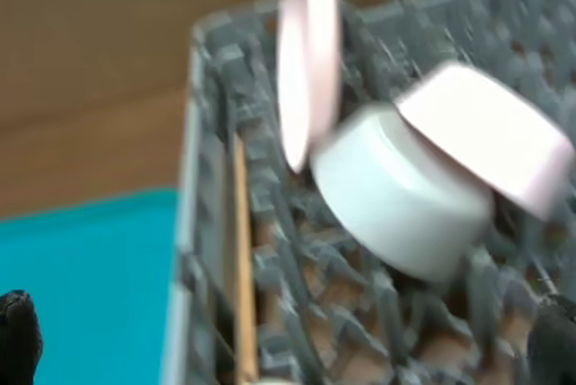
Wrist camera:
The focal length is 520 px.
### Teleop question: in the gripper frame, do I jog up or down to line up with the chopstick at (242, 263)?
down

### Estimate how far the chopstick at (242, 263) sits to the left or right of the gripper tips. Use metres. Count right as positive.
-0.032

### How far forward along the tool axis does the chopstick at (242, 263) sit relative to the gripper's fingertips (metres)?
0.243

